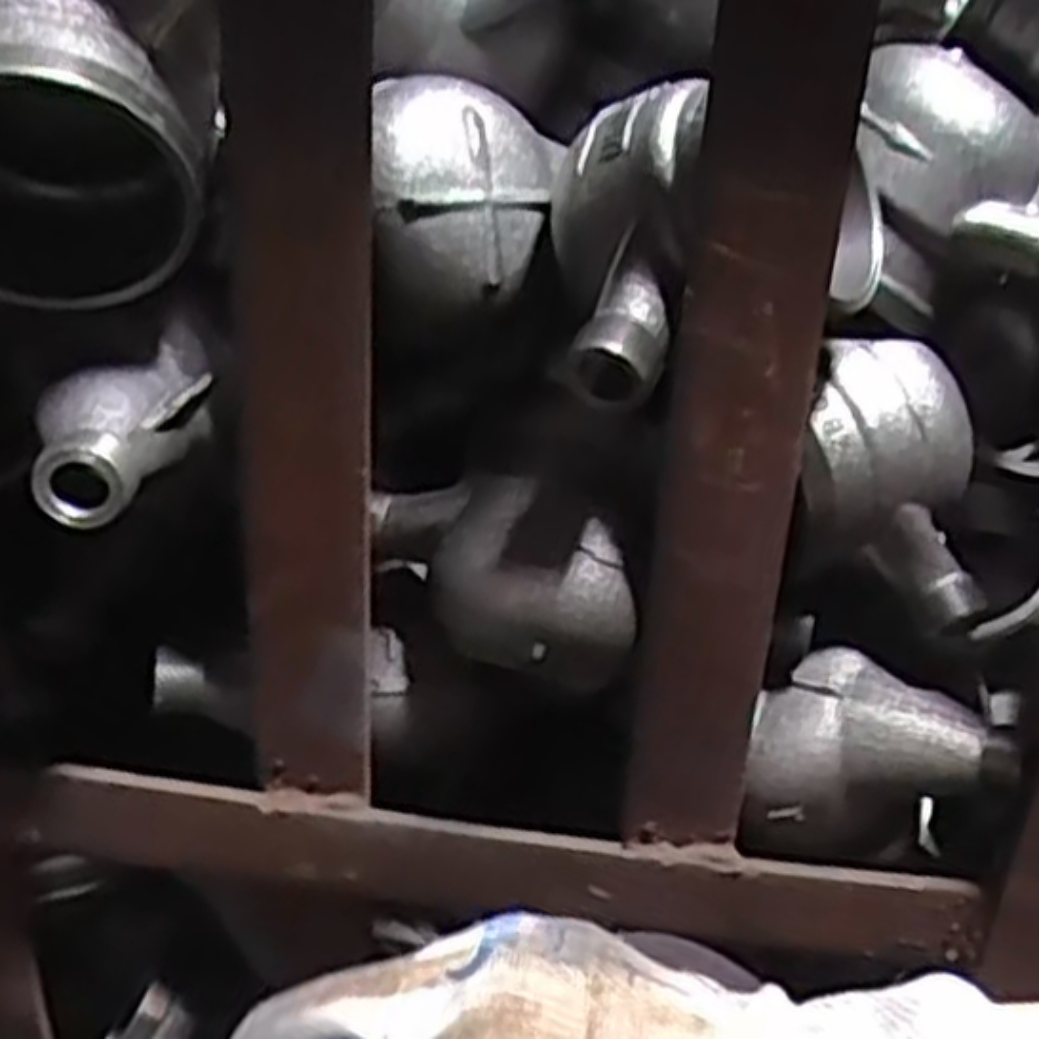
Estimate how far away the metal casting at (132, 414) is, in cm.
39.1
